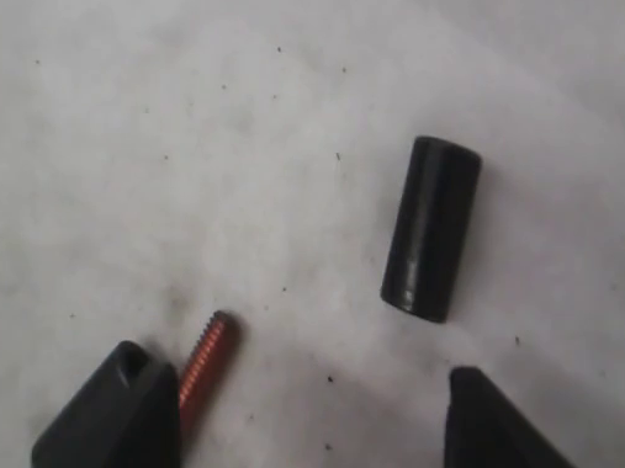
<question>Give me the range from the camera to the surface at <268, 391>.</question>
<answer>15.7 centimetres</answer>
<question>Give me the range from the camera to the surface at <194, 350>.</question>
<answer>15.7 centimetres</answer>
<question>Give me the range from the camera to the surface at <444, 306>.</question>
<answer>13.8 centimetres</answer>
<question>Give me the range from the camera to the surface at <419, 190>.</question>
<answer>13.6 centimetres</answer>
<question>Give me the range from the camera to the surface at <269, 366>.</question>
<answer>15.8 centimetres</answer>
<question>Give me the range from the camera to the surface at <218, 67>.</question>
<answer>16.2 centimetres</answer>
